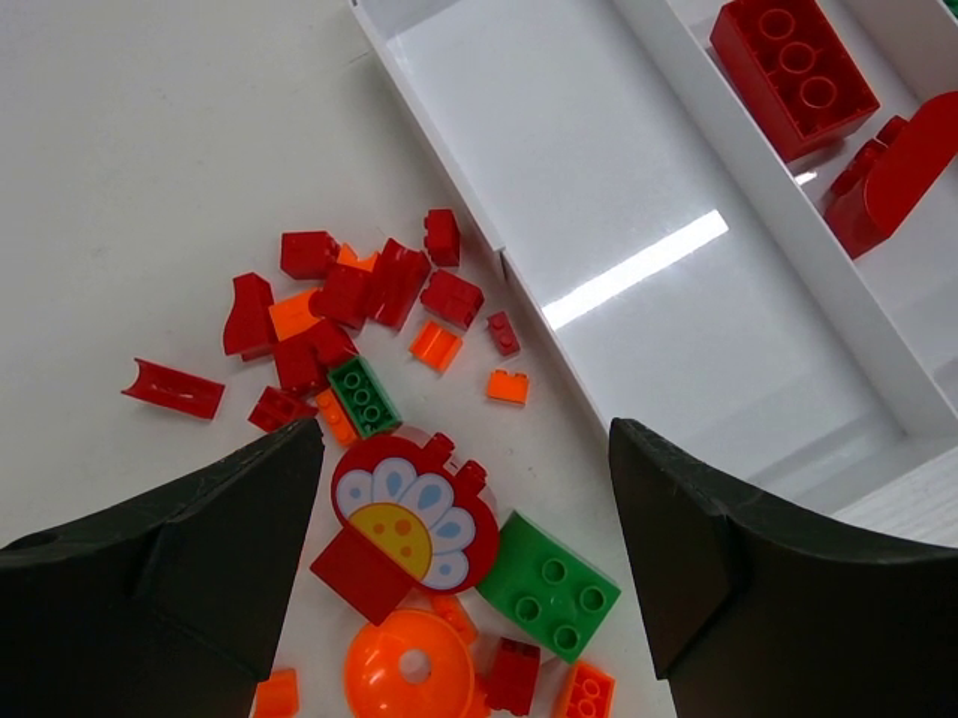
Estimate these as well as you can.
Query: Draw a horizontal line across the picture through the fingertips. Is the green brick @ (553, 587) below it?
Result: yes
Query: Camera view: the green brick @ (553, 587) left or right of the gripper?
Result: right
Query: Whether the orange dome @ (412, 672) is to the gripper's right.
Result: no
